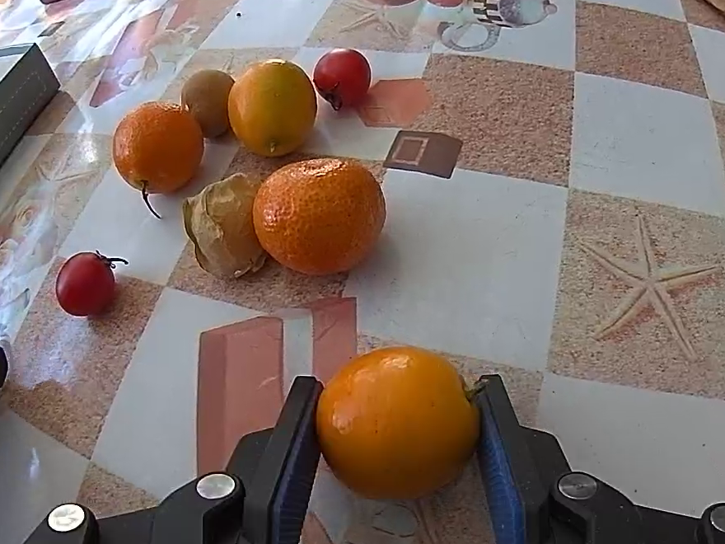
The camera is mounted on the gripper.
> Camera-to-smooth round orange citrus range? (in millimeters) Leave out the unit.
97
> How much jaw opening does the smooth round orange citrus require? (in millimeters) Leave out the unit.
33
